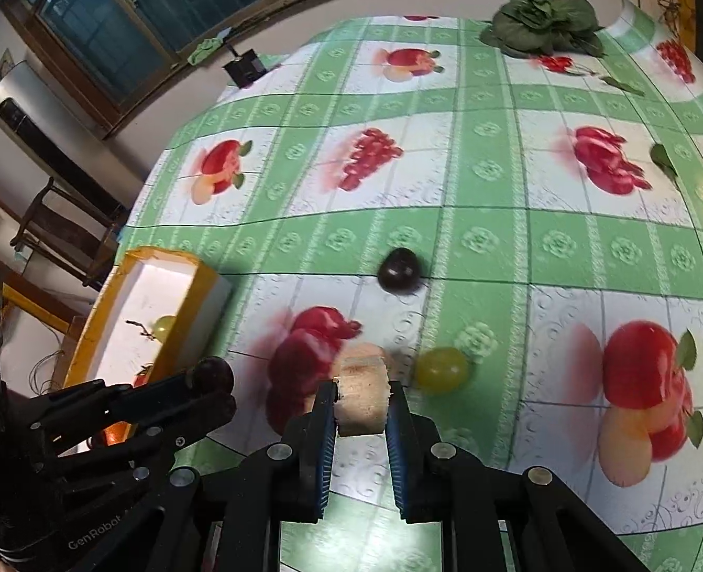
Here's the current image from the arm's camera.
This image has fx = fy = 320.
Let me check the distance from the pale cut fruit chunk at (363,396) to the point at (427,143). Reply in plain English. Around 234 mm.
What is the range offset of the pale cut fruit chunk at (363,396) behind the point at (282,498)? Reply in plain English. 43 mm more distance.
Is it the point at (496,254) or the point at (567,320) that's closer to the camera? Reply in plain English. It looks like the point at (567,320) is nearer.
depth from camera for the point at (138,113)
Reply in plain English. Its depth is about 1315 mm.
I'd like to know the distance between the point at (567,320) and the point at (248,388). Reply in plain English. Looks like 206 mm.
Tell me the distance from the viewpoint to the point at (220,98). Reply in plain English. Approximately 486 mm.
